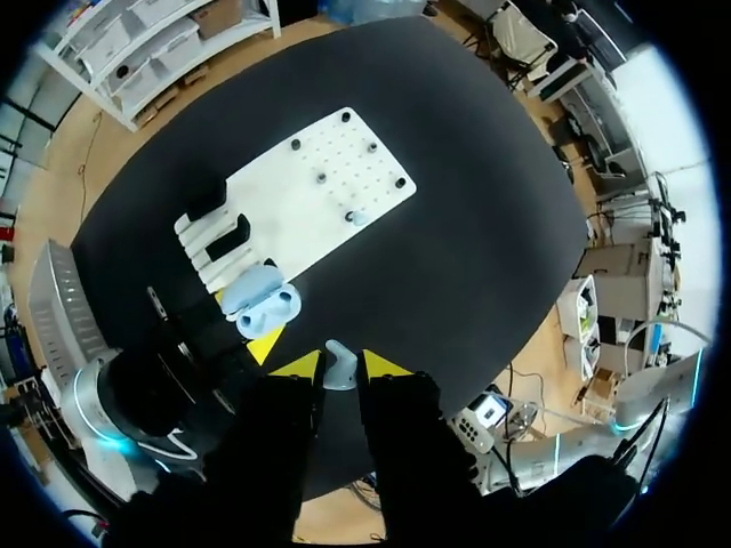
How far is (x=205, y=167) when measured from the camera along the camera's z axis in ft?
0.899

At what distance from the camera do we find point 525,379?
110.2cm

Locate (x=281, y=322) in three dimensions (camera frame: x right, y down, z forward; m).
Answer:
(-0.047, 0.038, 0.156)

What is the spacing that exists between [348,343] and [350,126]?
0.289 metres

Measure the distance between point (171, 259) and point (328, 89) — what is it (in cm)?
33.7

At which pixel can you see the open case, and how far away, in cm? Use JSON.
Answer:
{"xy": [260, 301], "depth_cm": 15.1}

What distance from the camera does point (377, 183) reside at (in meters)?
0.294

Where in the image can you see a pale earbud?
(339, 355)

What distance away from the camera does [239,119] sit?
0.920 ft

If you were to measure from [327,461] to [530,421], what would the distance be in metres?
1.647

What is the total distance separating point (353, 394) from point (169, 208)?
367 mm

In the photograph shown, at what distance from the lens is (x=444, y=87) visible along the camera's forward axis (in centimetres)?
32.0

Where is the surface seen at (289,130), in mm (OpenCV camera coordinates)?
(-84, -187, 288)

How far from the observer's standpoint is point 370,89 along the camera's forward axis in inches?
11.95

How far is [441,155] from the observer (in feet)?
1.026

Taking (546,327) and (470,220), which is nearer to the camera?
(470,220)

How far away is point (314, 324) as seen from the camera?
0.289 metres

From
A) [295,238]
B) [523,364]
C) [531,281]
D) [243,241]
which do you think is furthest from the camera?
[523,364]

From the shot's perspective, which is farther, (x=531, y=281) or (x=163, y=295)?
(x=531, y=281)
